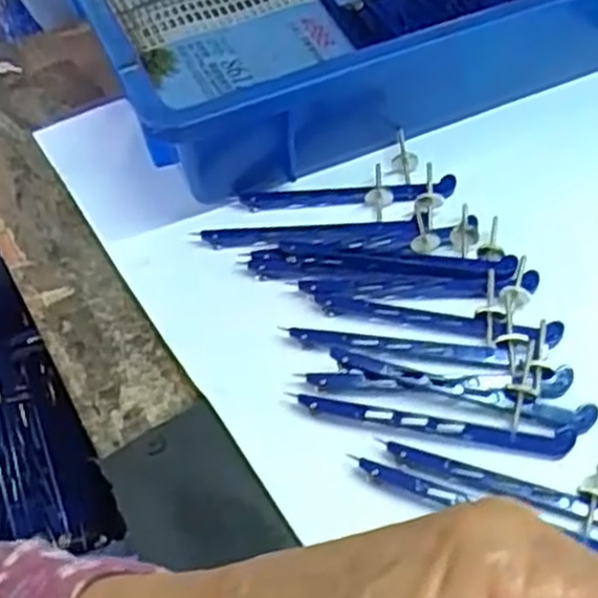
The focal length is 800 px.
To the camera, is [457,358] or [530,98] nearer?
[457,358]

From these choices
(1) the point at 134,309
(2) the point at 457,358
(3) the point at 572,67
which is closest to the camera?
(2) the point at 457,358

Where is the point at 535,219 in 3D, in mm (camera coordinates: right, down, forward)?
(132, -44, 434)

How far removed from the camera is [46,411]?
50.5cm

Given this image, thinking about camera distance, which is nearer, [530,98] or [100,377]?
[100,377]

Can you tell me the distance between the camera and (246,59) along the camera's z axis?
546 mm

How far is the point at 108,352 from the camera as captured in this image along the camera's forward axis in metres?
0.400

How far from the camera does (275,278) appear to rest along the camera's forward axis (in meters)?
0.414

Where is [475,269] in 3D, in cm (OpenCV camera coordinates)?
(8.9, -1.5, 39.4)

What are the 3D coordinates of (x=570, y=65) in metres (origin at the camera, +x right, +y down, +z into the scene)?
(0.168, -0.145, 0.477)

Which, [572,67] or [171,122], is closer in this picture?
[171,122]

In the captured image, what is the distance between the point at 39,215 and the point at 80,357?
0.113 m

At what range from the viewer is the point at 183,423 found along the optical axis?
1.164ft

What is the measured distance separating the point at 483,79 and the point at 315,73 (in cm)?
11.9

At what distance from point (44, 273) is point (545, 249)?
0.896ft

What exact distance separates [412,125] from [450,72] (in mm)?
42

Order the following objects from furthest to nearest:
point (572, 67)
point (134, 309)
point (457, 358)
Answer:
point (572, 67) > point (134, 309) > point (457, 358)

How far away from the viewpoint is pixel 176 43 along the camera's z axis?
55.5 cm

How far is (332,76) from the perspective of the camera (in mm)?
393

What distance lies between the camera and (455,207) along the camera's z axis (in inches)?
16.97

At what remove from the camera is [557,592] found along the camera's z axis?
0.135 metres

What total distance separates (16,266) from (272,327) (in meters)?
0.150

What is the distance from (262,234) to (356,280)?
0.061 meters
